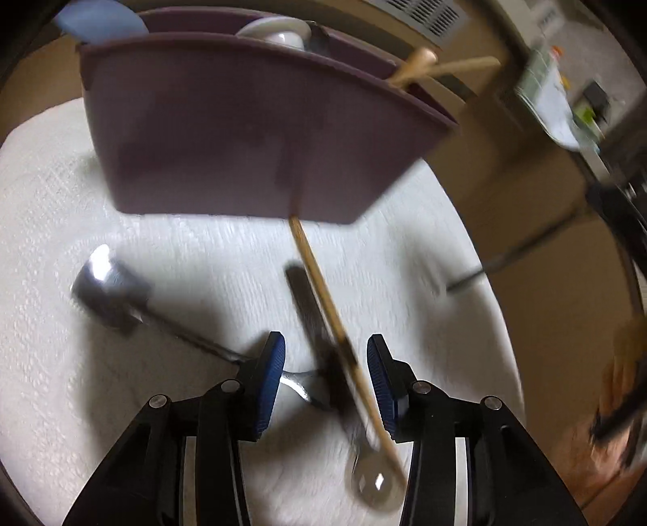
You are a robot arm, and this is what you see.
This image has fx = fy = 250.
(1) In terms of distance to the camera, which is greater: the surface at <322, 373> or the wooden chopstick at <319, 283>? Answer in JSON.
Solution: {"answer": "wooden chopstick at <319, 283>"}
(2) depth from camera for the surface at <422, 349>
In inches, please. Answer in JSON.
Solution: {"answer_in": 6.5}
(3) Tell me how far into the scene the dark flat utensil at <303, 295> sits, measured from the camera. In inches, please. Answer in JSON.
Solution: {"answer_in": 5.6}
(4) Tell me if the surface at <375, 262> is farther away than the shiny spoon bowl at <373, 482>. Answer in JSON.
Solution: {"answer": true}
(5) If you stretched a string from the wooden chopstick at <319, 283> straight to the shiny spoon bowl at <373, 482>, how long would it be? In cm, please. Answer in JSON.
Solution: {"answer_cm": 13.0}
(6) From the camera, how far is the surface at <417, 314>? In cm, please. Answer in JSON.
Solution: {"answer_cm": 17.6}
